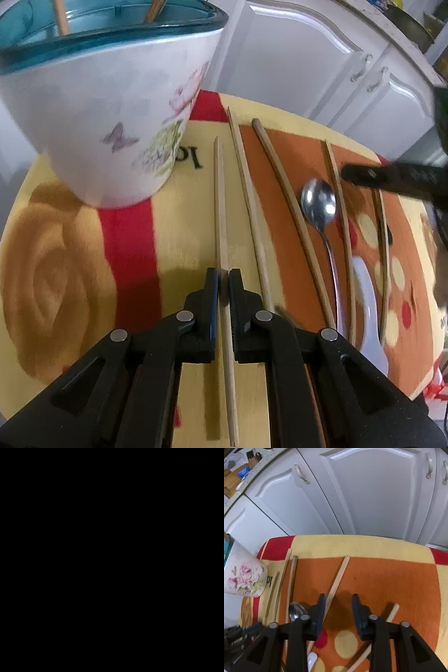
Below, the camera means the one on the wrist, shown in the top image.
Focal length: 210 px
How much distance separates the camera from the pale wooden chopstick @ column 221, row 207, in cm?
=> roughly 15.2cm
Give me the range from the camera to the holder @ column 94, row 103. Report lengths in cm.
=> roughly 5.1cm
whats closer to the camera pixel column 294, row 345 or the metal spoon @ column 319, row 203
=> pixel column 294, row 345
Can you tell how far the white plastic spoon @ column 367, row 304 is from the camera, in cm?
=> roughly 15.1cm
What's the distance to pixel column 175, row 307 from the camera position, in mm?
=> roughly 117mm
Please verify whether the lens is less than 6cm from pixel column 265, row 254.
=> no
